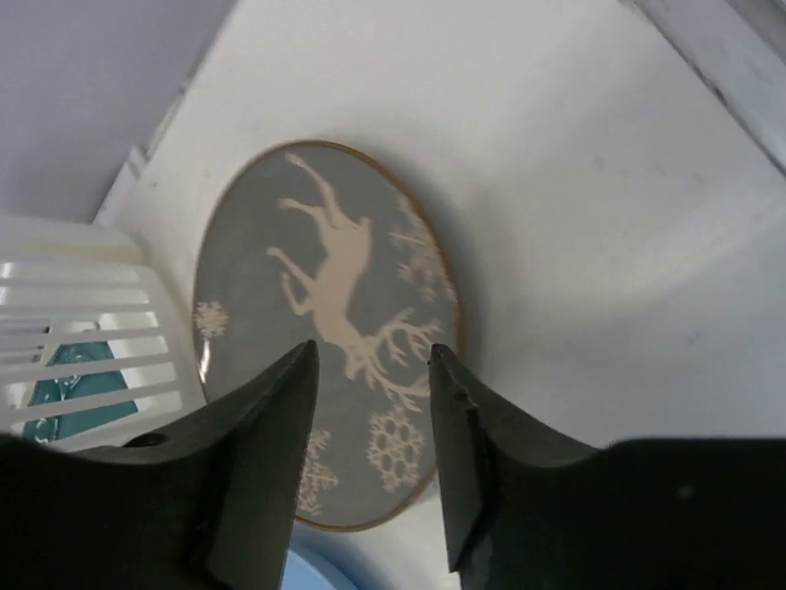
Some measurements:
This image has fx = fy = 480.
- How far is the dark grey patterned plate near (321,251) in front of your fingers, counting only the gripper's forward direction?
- ~0.117 meters.
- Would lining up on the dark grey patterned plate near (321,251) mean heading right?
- Nope.
